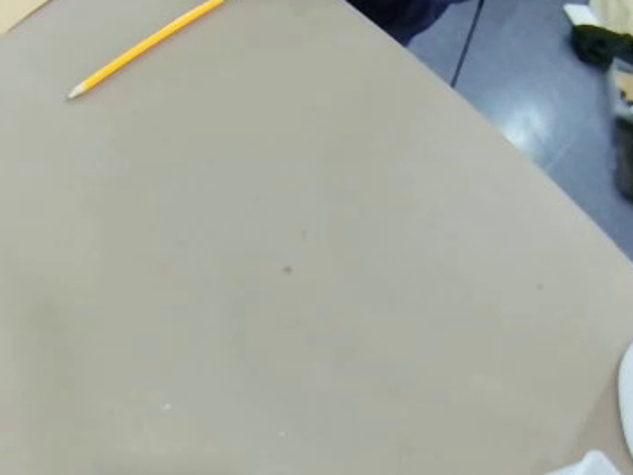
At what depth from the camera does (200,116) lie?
49.6 cm

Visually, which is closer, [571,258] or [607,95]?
[571,258]

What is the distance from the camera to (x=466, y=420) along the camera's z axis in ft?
1.468

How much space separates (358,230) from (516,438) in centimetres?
19.6

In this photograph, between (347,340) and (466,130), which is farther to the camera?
(466,130)

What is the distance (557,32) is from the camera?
6.479 feet

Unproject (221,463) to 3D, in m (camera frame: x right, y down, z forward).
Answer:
(-0.061, 0.145, 0.397)

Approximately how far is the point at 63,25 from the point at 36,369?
0.293 meters

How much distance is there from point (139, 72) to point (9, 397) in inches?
10.73

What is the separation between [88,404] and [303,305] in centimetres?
16.3

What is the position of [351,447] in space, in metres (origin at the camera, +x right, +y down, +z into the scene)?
(0.025, 0.141, 0.421)

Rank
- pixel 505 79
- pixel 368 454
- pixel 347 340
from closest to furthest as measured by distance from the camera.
pixel 368 454 < pixel 347 340 < pixel 505 79

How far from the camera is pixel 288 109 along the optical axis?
0.517m

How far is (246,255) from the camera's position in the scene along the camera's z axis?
18.03 inches

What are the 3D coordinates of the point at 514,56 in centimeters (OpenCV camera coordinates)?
(60.4, -56.3, 187.2)

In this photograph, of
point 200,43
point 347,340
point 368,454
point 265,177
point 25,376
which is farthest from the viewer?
point 200,43

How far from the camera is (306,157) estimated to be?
0.502 meters

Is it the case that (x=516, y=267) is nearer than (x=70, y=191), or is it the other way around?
(x=70, y=191)

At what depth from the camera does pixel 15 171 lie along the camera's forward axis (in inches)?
17.44

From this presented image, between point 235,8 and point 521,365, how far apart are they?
0.384 metres

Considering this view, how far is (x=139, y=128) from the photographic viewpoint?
0.479 meters

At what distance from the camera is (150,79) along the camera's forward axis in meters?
0.500

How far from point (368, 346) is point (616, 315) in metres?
0.232
